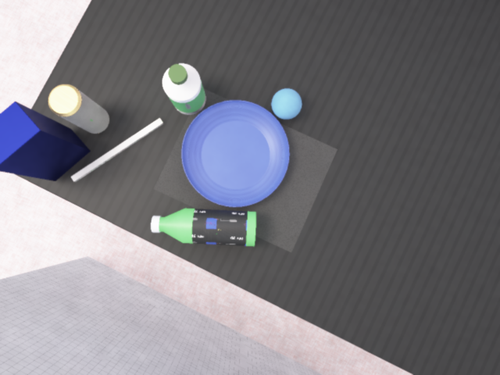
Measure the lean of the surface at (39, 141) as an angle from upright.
0 degrees.
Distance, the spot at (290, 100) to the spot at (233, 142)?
5.3 inches.
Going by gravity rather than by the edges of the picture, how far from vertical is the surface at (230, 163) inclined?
90 degrees.
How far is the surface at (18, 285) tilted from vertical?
0 degrees.
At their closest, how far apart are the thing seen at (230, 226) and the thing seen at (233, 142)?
0.3 inches.
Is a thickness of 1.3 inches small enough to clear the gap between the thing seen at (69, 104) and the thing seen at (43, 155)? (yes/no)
No.
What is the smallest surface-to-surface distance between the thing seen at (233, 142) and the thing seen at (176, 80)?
0.4 inches.
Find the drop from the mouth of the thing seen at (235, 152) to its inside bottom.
0.9 inches.
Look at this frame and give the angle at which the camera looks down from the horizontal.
86 degrees.
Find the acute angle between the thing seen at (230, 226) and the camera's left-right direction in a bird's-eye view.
3 degrees.
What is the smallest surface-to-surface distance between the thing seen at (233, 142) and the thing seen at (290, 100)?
0.2 inches.
